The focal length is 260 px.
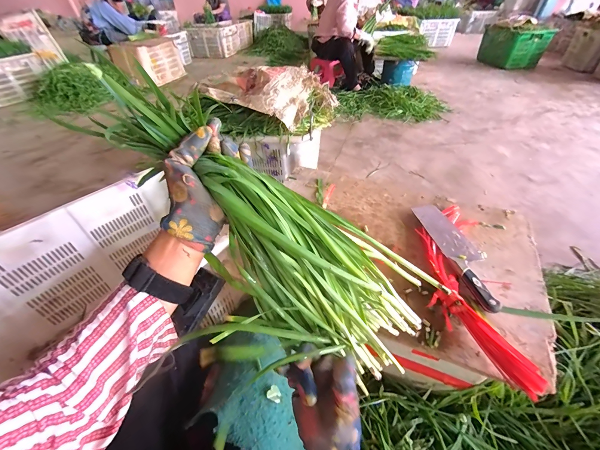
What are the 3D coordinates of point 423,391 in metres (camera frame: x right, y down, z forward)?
(0.284, 0.385, 0.605)

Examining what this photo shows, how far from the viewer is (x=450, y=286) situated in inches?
19.11

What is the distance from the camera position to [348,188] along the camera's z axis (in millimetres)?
737

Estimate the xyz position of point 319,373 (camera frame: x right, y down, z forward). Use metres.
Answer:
(0.021, 0.165, 0.291)

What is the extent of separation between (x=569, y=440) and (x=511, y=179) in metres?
1.238

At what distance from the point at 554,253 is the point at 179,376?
4.319 feet

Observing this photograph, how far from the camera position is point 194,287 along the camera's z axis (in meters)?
0.294

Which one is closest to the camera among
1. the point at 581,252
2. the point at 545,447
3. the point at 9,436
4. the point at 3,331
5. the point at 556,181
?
the point at 9,436

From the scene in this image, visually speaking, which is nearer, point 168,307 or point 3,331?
point 168,307

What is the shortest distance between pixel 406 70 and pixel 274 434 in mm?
2589

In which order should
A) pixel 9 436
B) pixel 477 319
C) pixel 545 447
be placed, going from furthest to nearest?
pixel 545 447
pixel 477 319
pixel 9 436

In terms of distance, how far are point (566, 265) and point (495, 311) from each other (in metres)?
0.811

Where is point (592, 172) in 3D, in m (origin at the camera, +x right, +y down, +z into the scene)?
(1.593, -0.288, 1.429)

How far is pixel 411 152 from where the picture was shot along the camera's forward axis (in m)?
1.610

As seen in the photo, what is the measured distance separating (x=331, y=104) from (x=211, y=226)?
0.912m

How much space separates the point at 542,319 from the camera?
0.458 metres

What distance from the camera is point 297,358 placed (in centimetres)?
26.1

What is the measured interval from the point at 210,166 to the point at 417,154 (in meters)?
1.586

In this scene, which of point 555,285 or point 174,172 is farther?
point 555,285

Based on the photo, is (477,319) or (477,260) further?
(477,260)

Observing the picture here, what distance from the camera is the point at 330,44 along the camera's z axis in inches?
87.12

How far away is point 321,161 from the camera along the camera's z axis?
1.445 meters

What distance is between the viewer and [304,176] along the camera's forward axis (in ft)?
2.588
